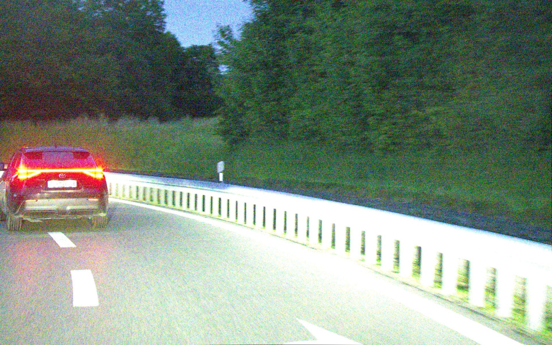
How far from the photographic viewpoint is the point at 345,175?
62.8ft

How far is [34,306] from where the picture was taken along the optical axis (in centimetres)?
989

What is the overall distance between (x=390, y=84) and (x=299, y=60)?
212 inches

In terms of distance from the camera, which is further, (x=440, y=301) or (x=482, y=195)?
(x=482, y=195)

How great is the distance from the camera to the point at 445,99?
62.1ft

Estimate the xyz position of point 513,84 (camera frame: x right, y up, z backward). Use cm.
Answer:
(404, 143, -1664)

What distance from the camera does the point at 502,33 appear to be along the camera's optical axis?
17.1m

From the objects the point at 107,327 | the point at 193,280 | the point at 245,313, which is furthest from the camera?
the point at 193,280

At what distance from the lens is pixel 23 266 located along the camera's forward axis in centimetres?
1312

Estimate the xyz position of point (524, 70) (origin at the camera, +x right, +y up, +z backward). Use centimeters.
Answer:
(418, 164, -1646)

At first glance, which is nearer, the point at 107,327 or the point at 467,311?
the point at 107,327

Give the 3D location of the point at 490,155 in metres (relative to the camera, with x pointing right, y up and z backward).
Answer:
(3.58, 0.23, -16.31)

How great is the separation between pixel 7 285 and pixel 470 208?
6095 mm

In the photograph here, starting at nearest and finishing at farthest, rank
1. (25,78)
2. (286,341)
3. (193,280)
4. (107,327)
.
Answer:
1. (286,341)
2. (107,327)
3. (193,280)
4. (25,78)

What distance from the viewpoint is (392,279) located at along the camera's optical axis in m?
11.5

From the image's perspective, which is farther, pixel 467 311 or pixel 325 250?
pixel 325 250

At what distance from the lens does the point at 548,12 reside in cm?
1504

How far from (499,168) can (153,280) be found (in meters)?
6.21

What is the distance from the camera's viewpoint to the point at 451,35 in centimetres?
1840

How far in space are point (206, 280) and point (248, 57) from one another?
1560 cm

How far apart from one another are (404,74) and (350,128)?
1.76 m

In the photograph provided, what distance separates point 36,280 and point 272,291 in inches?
119

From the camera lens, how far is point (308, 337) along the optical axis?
8074 mm
